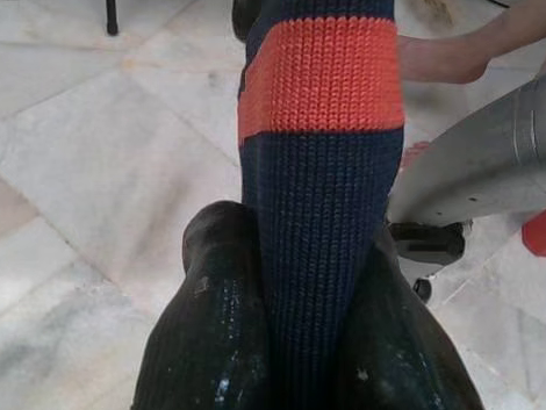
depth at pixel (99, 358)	733 mm
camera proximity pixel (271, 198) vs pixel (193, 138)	pixel (271, 198)
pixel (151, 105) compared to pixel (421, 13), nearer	pixel (151, 105)
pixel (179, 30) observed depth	997 mm
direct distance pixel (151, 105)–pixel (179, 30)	197 mm
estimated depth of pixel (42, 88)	905 mm
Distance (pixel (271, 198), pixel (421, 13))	1151 mm
